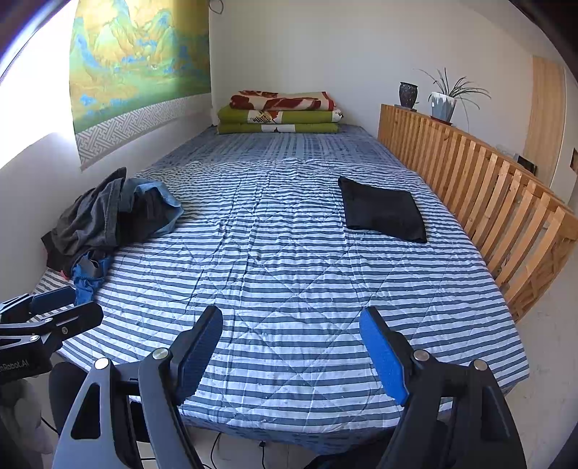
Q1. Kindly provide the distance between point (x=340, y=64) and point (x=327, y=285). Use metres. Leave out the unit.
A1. 1.94

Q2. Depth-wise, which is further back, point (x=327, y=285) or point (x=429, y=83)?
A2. point (x=429, y=83)

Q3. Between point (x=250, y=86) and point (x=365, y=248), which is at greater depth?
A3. point (x=250, y=86)

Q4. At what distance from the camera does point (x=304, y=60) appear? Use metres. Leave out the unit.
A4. 1.37

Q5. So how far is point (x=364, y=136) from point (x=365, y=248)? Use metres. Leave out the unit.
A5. 1.29

